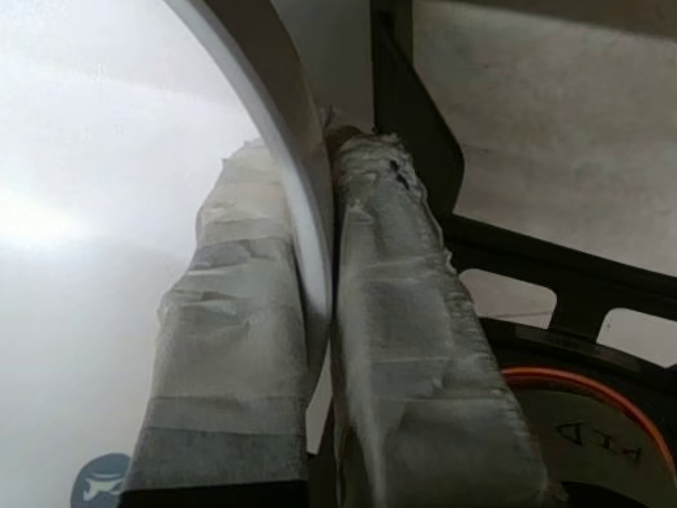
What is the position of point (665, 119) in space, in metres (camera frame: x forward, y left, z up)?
(0.689, -0.256, 0.107)

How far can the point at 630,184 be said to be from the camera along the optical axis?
28.34 inches

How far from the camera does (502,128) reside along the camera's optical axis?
0.721m

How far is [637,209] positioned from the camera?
73.0 centimetres

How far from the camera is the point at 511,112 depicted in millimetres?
713

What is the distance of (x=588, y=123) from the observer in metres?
0.703

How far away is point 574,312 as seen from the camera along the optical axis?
30.8cm

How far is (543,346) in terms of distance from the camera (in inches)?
11.58

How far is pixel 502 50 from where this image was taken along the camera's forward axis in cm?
68.8

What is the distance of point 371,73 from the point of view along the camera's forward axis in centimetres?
49.6
